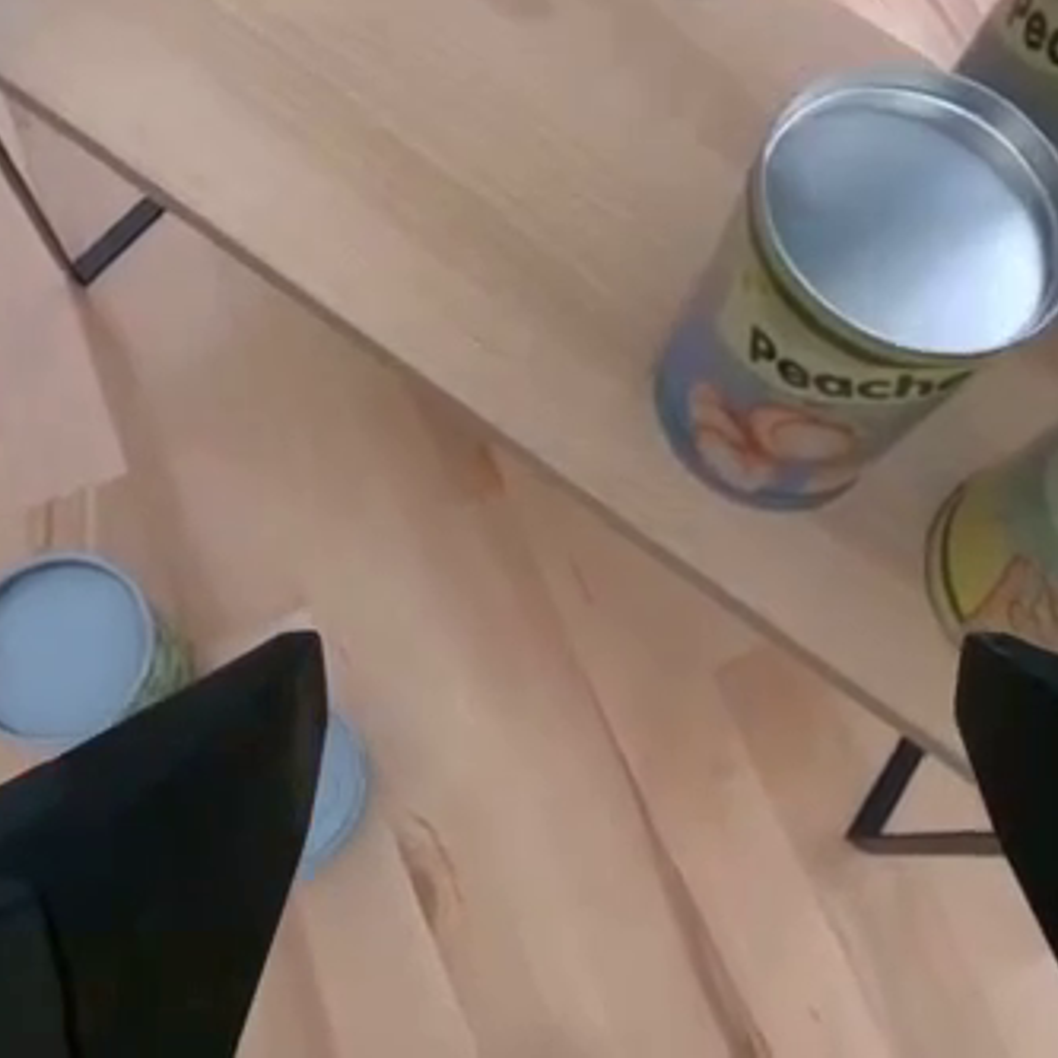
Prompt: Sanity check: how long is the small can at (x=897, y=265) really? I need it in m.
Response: About 0.115 m, I think.

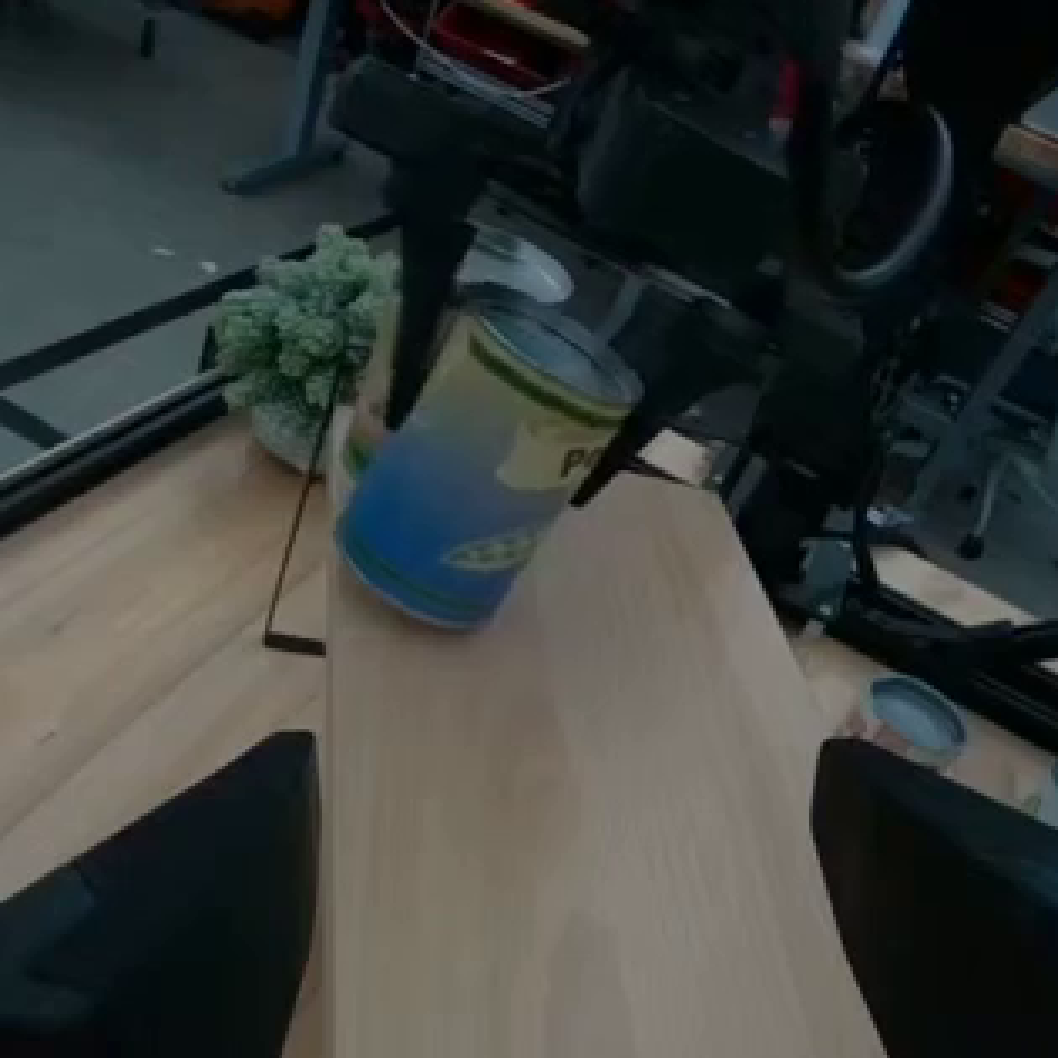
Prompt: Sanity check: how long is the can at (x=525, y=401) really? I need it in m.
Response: About 0.112 m, I think.

